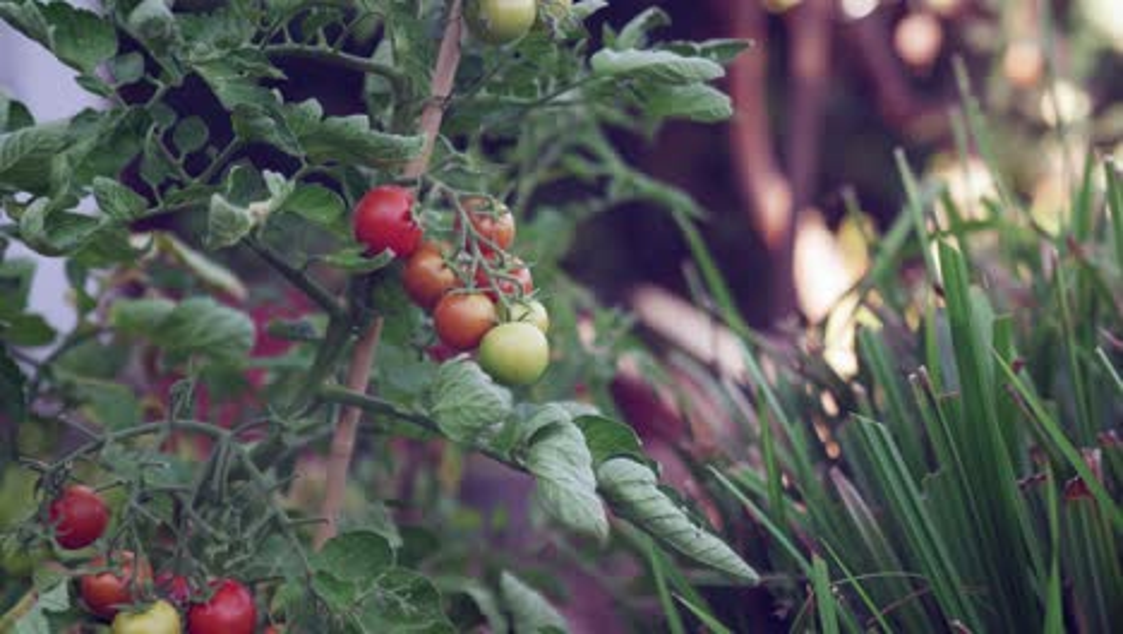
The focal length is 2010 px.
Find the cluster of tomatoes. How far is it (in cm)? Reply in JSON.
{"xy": [464, 279], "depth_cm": 84.7}
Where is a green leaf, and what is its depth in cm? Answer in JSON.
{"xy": [665, 517], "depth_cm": 79.8}
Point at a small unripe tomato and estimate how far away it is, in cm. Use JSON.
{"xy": [514, 354], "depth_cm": 82.1}
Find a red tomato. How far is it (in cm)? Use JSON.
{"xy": [387, 222], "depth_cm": 84.9}
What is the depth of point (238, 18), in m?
0.844
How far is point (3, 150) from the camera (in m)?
0.825
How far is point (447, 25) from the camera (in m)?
0.890
